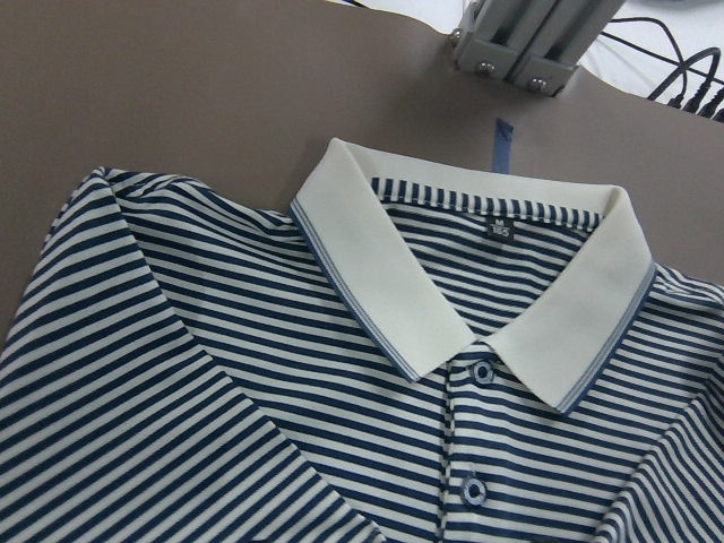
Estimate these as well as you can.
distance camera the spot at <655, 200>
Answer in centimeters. 30.4 centimeters
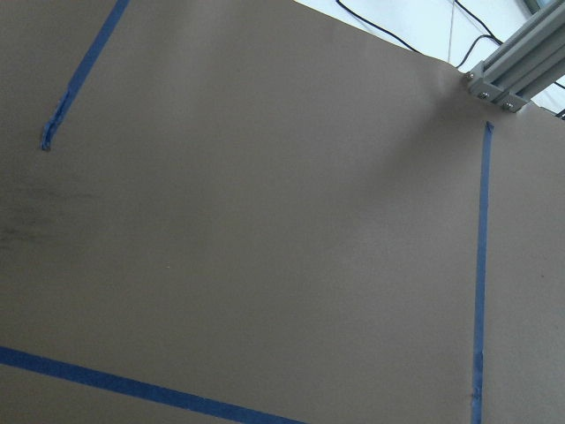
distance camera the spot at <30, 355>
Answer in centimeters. 26.5 centimeters
